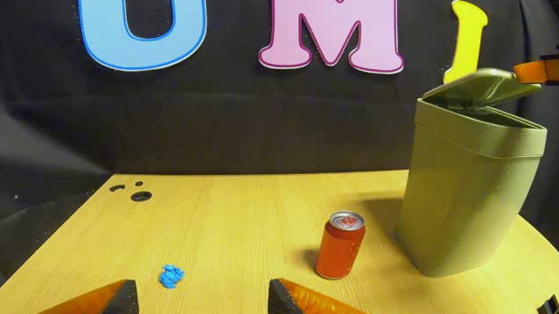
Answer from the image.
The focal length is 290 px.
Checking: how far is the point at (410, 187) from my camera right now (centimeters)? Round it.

About 47 centimeters.

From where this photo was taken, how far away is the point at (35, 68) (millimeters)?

About 468 millimeters.

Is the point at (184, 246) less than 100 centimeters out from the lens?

Yes.

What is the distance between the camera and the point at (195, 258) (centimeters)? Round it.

About 43 centimeters.

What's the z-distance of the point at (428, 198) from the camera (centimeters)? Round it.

About 40 centimeters.

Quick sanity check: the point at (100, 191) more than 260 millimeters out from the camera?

Yes.

